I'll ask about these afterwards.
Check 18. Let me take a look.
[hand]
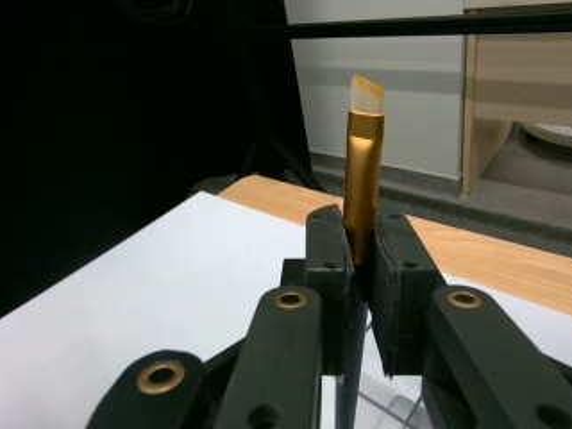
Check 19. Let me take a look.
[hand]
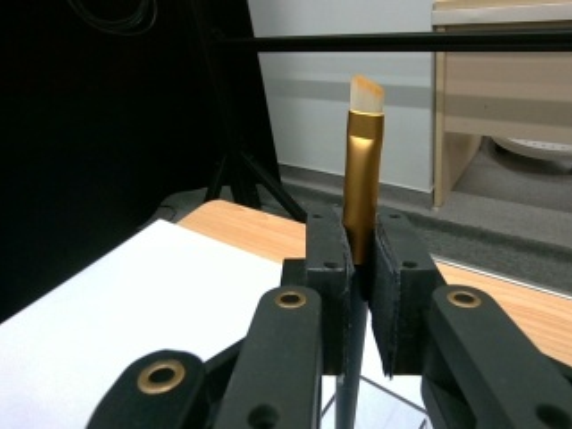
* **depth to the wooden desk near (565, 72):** 98.7 centimeters
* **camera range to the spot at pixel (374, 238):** 9.4 centimeters
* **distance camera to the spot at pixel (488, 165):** 161.9 centimeters
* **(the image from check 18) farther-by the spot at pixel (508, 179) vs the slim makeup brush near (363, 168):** 136.2 centimeters
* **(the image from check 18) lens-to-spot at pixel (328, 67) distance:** 146.1 centimeters
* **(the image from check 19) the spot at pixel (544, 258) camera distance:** 114.0 centimeters
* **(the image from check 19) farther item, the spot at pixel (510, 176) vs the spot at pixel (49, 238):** The spot at pixel (510, 176)
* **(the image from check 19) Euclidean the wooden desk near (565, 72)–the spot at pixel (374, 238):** 122.4 centimeters
